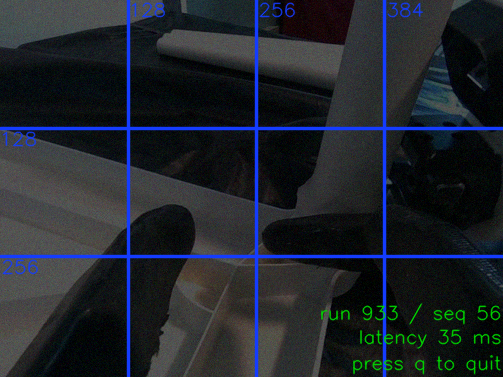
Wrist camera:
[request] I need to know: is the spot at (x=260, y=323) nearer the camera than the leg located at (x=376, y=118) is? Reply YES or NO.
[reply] NO
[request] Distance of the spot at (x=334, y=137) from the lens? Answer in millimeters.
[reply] 143 mm
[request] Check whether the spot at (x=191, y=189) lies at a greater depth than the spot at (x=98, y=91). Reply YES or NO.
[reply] NO
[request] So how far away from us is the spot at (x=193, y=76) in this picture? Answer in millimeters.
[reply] 319 mm
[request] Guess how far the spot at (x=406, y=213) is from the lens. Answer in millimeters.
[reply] 83 mm
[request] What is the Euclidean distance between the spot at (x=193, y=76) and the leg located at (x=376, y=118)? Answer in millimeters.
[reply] 239 mm
